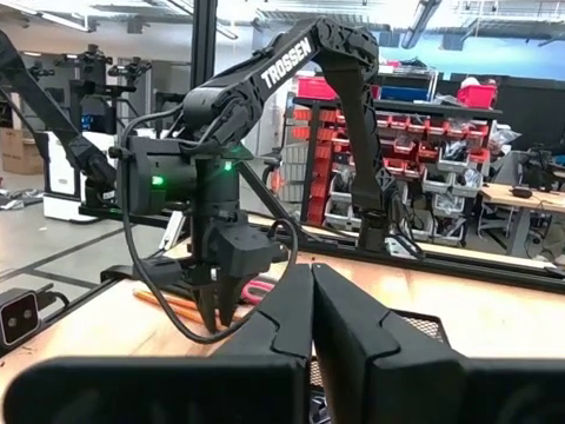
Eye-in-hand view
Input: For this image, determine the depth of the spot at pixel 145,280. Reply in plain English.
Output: Estimated at 378 mm.
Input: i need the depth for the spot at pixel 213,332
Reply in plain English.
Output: 439 mm.
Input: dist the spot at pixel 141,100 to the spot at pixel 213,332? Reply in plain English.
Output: That's roughly 3956 mm.
